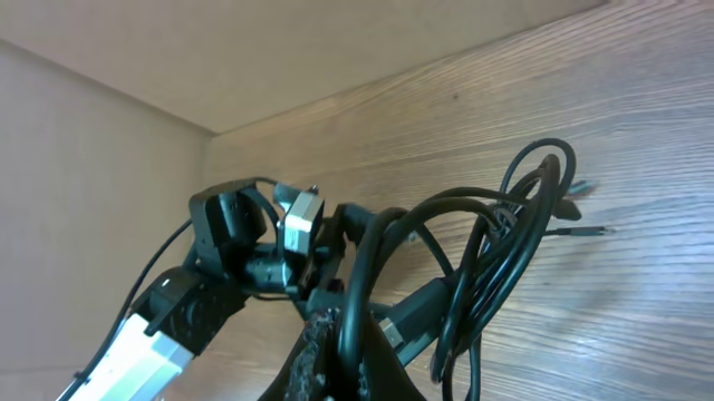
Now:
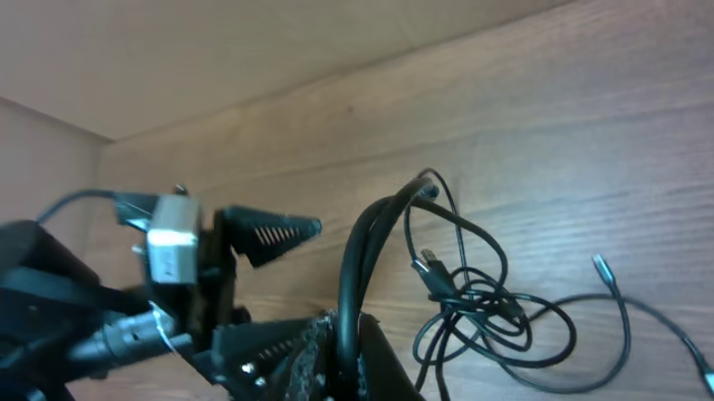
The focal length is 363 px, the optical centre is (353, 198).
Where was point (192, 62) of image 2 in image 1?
[296, 55]
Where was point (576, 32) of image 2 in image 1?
out of view
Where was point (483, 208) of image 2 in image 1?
[623, 205]
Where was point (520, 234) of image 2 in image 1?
[670, 237]
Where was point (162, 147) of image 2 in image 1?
[262, 139]
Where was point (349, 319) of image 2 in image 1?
on the gripper
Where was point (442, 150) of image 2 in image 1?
[568, 138]
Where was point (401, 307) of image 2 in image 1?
[517, 309]
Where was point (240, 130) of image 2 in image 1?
[338, 121]
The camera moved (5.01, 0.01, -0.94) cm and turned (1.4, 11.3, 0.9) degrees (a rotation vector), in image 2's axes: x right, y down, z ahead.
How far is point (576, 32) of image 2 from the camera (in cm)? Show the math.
Same point in image 1: out of view, so can't triangulate
Depth ~ 45.0 cm
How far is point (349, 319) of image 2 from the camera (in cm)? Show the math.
Same point in image 1: it moves with the camera, so can't triangulate
Depth ~ 8.0 cm
